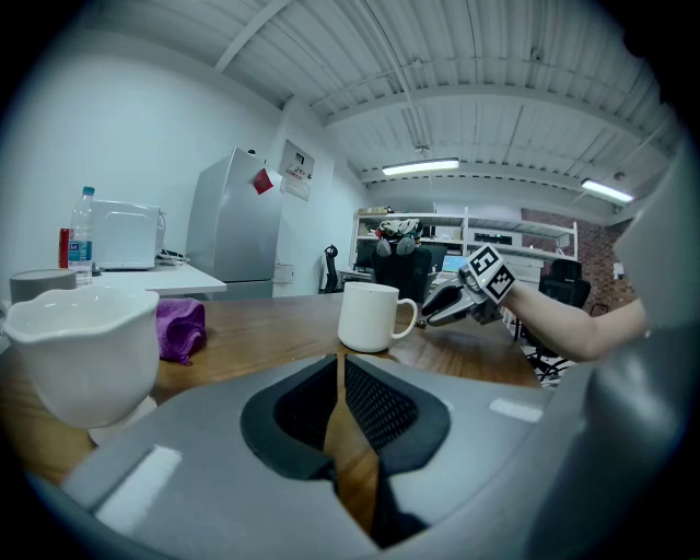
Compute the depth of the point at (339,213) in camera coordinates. ~8.8 ft
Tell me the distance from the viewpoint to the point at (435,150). ~7.0 ft
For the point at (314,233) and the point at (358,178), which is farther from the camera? the point at (358,178)
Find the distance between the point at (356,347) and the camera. ~0.7 ft
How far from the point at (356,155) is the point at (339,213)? ~4.0 ft
